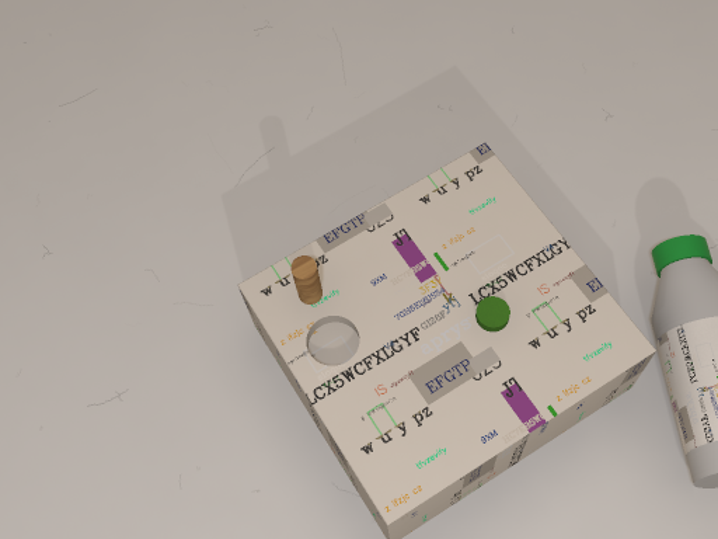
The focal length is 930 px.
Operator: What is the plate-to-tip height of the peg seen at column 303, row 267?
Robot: About 3 cm.
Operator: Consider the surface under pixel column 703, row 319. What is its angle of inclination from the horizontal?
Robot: About 16 degrees.
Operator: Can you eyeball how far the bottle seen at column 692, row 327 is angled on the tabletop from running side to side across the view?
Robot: About 84 degrees.
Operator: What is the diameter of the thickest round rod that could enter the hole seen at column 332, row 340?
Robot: About 3 cm.
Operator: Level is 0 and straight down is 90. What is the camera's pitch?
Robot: About 65 degrees.
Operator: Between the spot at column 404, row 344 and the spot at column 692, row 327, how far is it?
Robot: About 15 cm.
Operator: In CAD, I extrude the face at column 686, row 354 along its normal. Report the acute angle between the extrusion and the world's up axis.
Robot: About 47 degrees.
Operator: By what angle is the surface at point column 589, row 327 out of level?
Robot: About 0 degrees.
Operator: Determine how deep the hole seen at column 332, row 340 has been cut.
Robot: About 1 cm.
